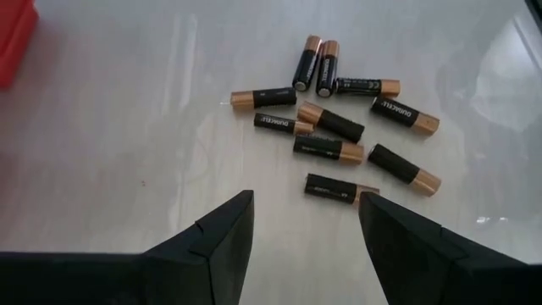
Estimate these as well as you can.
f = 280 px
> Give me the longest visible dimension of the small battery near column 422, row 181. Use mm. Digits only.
49
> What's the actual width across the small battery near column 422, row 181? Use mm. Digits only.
14
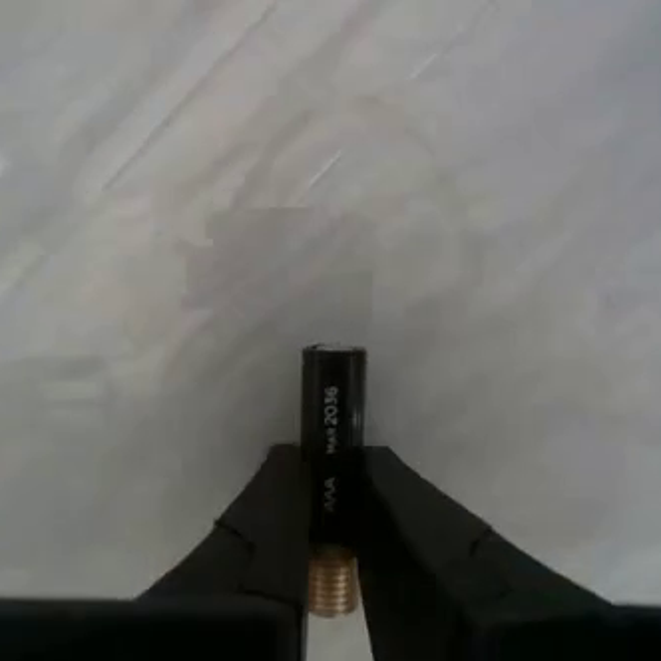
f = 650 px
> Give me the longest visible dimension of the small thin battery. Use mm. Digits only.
29
